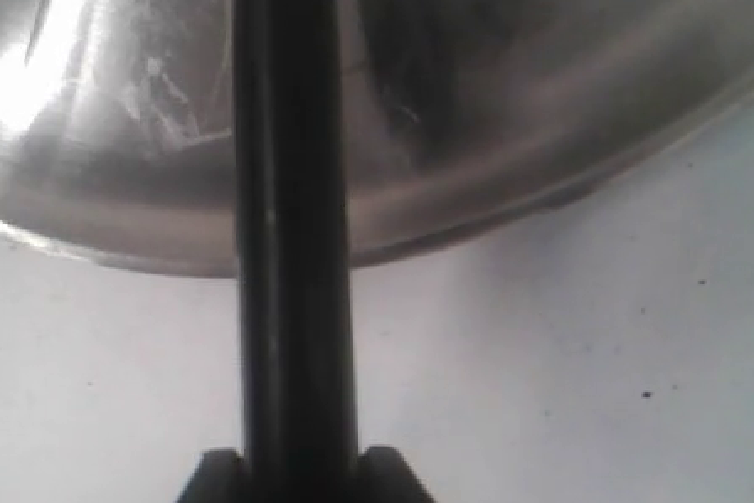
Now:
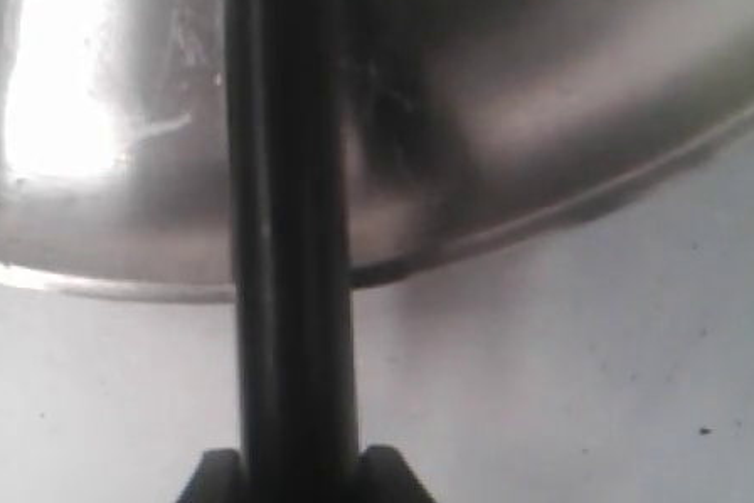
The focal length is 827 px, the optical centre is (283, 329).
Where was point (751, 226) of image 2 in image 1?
[680, 240]
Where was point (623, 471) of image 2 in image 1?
[579, 446]
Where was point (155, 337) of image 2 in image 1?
[188, 326]
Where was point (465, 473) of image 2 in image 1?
[447, 447]
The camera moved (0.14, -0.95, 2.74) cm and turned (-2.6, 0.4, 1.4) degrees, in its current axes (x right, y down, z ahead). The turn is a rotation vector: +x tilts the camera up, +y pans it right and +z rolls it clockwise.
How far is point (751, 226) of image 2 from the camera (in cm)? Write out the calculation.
Same point in image 1: (680, 240)
Lens distortion: small
With the camera's turn undone = (680, 240) rotated by (2.6, -0.4, -1.4) degrees = (673, 193)
Disparity in x = 673 − 751 = -78 px
Pixels from centre = 673 − 283 = 390 px
Depth = (focal length × move right − pixels from centre × move ahead) ÷ disparity = (827 × 0.14 − 390 × 2.74) ÷ (-78) = (115.78 − 1068.6) ÷ (-78) = -952.82 ÷ (-78) = 12.2 cm
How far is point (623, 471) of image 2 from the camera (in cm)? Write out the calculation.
Same point in image 1: (579, 446)
Lens distortion: small
With the camera's turn undone = (579, 446) rotated by (2.6, -0.4, -1.4) degrees = (573, 401)
Disparity in y = 401 − 471 = -70 px
Pixels from centre = 401 − 329 = 72 px
Depth = (focal length × move down − pixels from centre × move ahead) ÷ disparity = (827 × (-0.95) − 72 × 2.74) ÷ (-70) = (-785.65 − 197.28) ÷ (-70) = -982.93 ÷ (-70) = 14.0 cm
